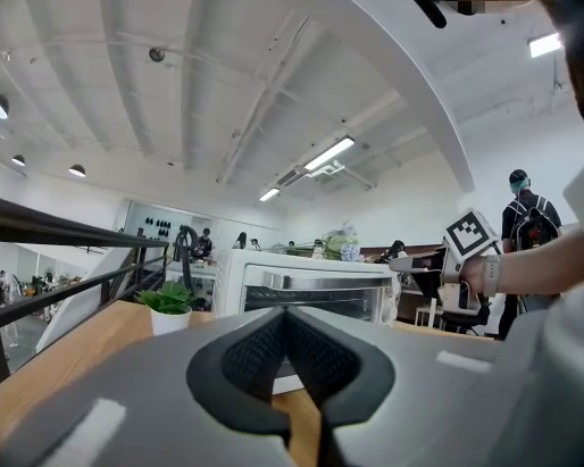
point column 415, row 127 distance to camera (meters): 2.33
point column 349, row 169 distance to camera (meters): 3.18
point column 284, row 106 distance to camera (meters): 2.54
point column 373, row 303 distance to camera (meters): 0.39
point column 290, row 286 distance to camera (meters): 0.23
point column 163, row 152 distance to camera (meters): 4.23
